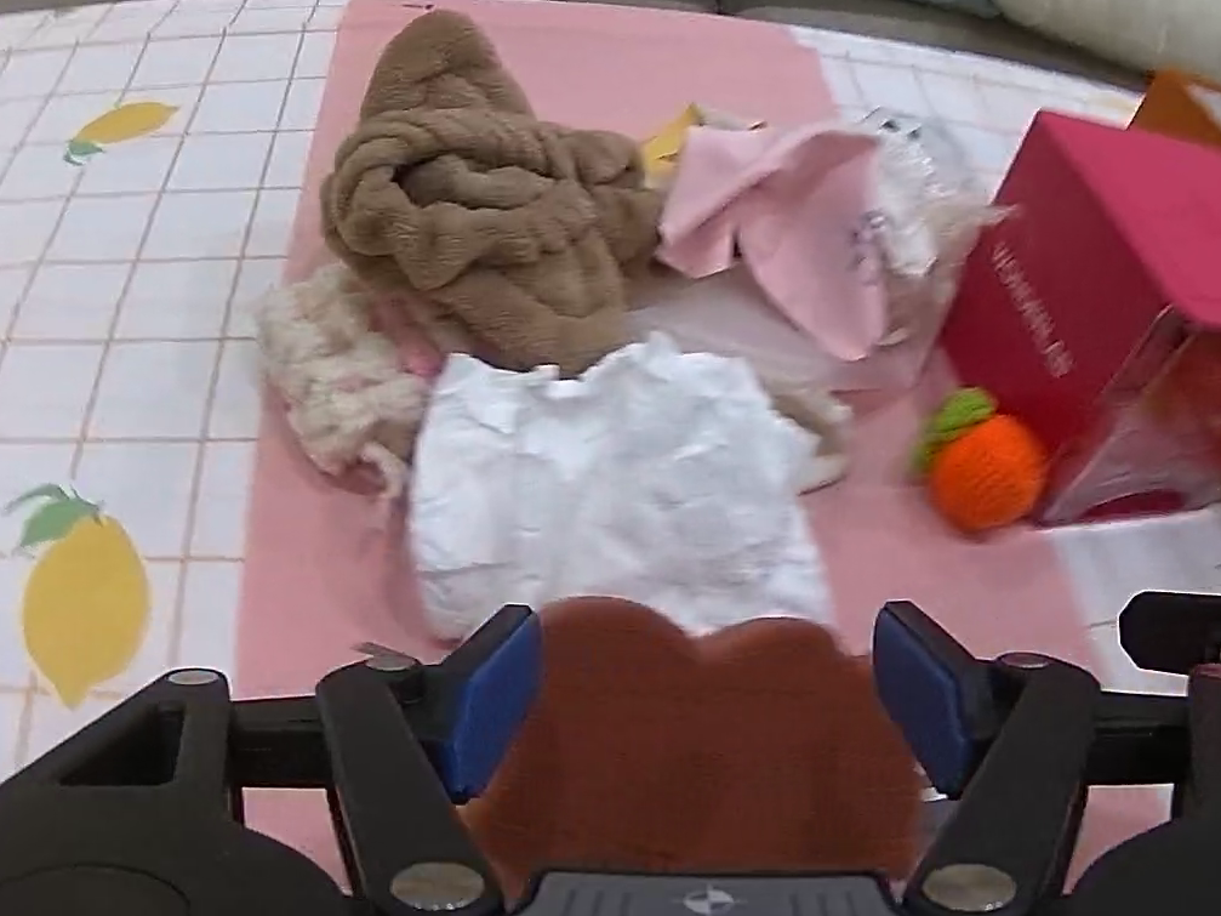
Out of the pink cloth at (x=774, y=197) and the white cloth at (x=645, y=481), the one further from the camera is the pink cloth.
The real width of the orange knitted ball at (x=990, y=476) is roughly 4.7 cm.
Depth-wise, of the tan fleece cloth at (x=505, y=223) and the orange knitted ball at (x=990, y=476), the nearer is the tan fleece cloth.
